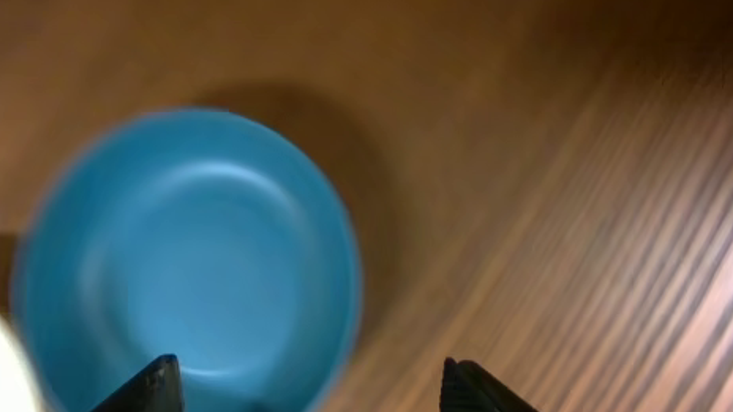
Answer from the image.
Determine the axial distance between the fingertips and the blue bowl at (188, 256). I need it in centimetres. Approximately 21.9 centimetres.
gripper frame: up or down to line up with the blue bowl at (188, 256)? It's down in the gripper's frame.
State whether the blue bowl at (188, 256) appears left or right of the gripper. Left, as far as I can tell.
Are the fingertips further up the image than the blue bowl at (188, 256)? No.
